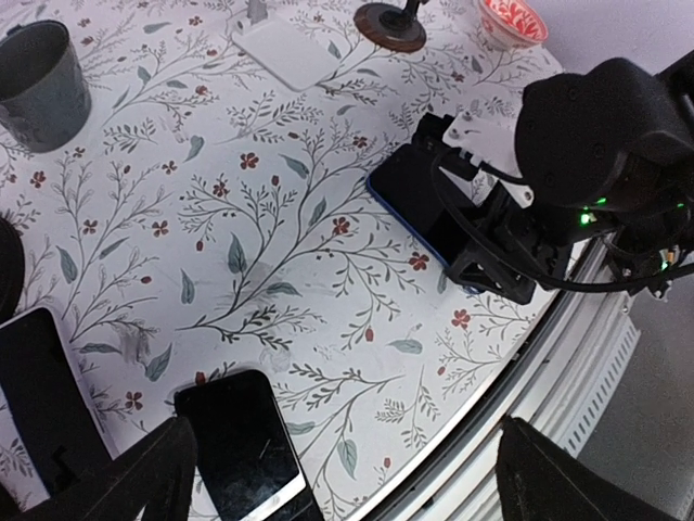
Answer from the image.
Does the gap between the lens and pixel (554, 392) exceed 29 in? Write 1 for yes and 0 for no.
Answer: 0
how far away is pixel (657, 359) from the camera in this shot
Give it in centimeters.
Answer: 37.1
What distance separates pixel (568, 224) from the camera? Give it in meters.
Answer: 0.205
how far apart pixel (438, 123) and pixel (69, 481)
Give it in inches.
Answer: 14.6
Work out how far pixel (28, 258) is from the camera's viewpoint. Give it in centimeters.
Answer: 22.7
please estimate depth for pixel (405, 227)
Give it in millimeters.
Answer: 320
